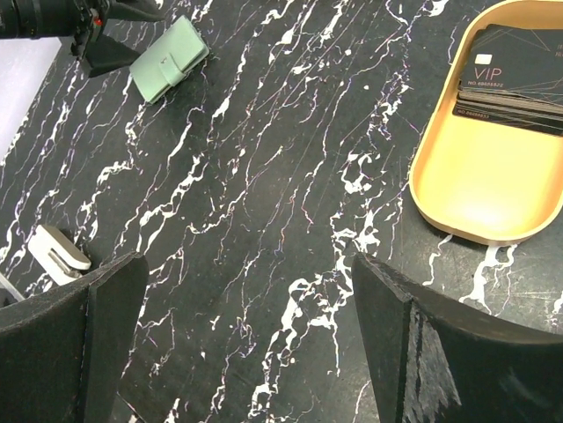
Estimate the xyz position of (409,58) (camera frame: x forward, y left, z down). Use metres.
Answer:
(0.373, -0.123, -0.148)

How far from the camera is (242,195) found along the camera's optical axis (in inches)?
16.22

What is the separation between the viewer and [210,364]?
14.96 inches

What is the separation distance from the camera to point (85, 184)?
519 millimetres

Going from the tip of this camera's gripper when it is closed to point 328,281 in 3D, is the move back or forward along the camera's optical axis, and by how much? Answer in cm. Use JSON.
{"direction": "forward", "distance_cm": 20.4}

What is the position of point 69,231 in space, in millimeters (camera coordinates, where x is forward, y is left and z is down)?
(511, 292, 27)

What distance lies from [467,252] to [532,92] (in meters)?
0.130

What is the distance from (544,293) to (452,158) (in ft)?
0.412

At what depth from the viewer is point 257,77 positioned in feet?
1.452

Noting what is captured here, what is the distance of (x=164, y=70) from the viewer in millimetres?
482

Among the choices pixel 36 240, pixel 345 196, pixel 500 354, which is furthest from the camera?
pixel 36 240

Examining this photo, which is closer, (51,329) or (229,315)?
(51,329)

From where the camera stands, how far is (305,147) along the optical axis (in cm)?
39.5

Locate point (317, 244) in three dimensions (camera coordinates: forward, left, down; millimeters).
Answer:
(366, -33, 31)

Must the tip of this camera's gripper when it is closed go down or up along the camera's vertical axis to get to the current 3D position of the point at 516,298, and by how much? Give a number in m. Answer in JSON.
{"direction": "down", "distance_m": 0.046}

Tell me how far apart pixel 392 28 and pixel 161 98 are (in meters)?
0.294

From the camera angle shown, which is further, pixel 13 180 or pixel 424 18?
pixel 13 180

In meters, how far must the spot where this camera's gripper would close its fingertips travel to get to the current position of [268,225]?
0.242

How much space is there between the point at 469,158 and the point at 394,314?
26.9cm

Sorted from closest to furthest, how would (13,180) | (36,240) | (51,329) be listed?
(51,329)
(36,240)
(13,180)

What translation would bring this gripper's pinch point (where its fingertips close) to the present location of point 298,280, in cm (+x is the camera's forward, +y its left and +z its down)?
(21.5, -2.9, 4.7)

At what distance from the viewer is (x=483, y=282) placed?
0.997 ft

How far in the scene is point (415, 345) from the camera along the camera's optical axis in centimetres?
8.9

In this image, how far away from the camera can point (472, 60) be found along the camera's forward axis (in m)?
0.315

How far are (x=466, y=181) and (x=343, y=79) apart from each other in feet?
0.527

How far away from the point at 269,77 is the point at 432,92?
17.8 centimetres

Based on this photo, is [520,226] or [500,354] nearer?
[500,354]
